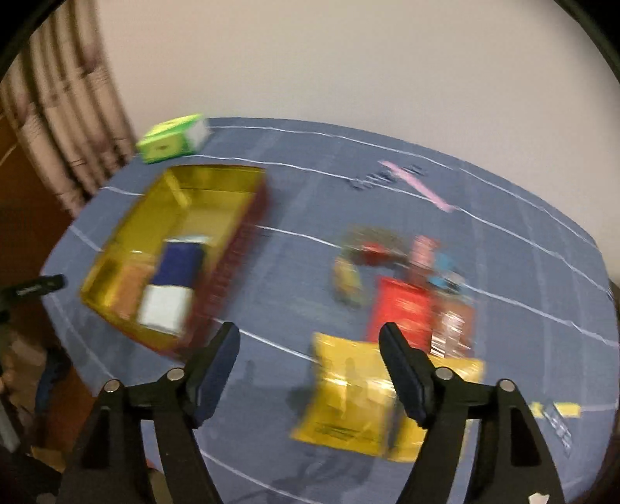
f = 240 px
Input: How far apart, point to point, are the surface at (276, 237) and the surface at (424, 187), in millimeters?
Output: 237 millimeters or so.
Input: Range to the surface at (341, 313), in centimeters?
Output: 22.4 centimeters or so.
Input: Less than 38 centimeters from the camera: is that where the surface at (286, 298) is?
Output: Yes
